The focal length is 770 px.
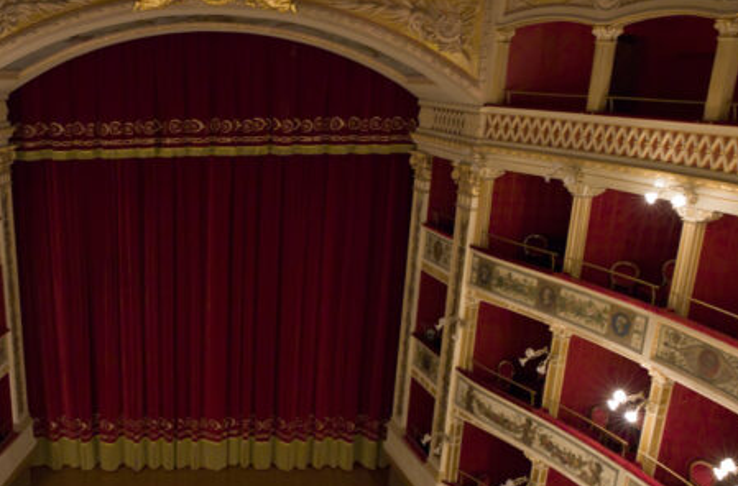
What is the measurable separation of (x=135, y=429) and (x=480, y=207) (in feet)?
26.5

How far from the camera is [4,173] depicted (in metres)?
12.7

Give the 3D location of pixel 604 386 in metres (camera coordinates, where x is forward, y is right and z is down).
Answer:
(11.65, 3.33, 2.10)

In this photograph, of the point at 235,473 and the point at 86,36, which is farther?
the point at 235,473

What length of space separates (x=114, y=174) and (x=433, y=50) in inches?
238

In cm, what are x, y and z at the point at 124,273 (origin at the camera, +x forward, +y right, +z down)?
(1416, -466, 57)

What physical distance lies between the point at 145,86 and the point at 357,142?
3.95m

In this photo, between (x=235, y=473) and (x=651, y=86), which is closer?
(x=651, y=86)

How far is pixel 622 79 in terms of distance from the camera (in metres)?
12.5

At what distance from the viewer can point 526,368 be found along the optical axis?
43.1 ft

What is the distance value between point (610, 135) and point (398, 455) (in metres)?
7.23

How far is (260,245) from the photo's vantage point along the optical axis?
1464 cm

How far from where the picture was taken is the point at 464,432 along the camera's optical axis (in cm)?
1297

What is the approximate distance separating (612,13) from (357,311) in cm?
712

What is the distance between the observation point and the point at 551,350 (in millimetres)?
11525

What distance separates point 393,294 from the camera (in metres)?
15.2

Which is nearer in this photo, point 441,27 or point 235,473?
point 441,27

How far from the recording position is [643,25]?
12.2m

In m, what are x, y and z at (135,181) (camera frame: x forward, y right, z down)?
(13.82, -4.30, -1.14)

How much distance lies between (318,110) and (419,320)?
14.0 ft

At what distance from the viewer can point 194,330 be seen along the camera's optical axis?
48.5 feet
